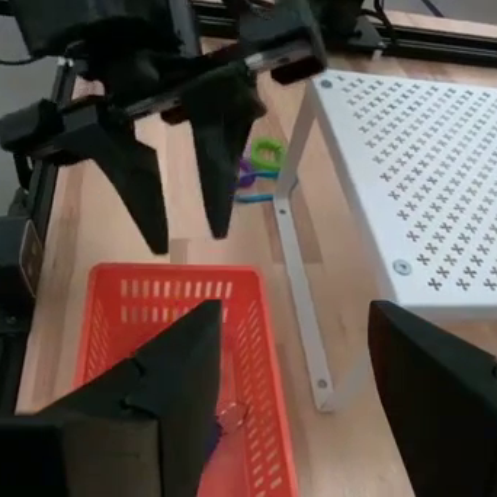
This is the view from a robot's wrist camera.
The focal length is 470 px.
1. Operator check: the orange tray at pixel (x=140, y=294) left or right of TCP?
left
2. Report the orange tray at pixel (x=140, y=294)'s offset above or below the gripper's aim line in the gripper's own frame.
down: 9.3 cm
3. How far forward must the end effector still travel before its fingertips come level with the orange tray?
19.1 cm
